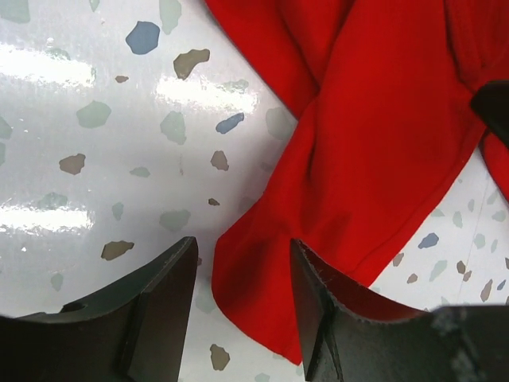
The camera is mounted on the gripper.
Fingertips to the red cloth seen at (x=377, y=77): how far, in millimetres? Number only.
103
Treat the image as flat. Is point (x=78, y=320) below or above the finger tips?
below
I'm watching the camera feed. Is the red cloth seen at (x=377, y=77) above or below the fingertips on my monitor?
above
